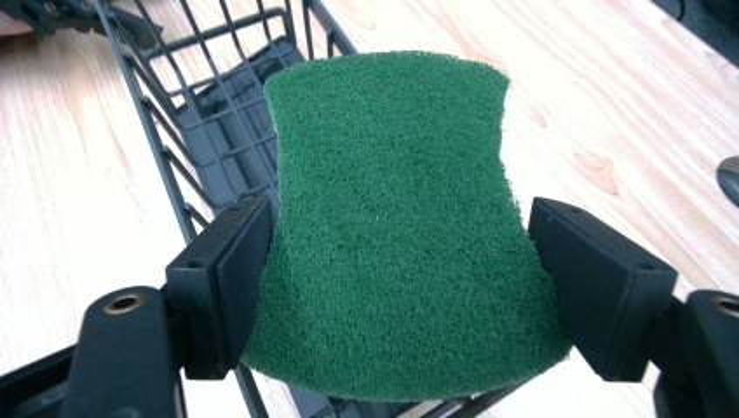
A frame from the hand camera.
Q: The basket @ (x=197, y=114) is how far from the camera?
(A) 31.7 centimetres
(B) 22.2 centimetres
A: (B) 22.2 centimetres
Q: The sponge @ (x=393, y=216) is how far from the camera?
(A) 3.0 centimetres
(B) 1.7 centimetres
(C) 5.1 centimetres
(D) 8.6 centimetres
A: (D) 8.6 centimetres
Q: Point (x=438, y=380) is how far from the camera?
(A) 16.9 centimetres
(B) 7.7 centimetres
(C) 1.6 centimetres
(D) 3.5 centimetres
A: (B) 7.7 centimetres
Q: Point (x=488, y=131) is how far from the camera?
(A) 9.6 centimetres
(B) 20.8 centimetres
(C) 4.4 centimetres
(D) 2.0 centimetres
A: (A) 9.6 centimetres
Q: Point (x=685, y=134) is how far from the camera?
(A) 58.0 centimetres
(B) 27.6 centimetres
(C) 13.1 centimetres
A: (B) 27.6 centimetres
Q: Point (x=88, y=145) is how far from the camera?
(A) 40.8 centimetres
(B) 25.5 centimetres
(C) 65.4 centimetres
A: (B) 25.5 centimetres
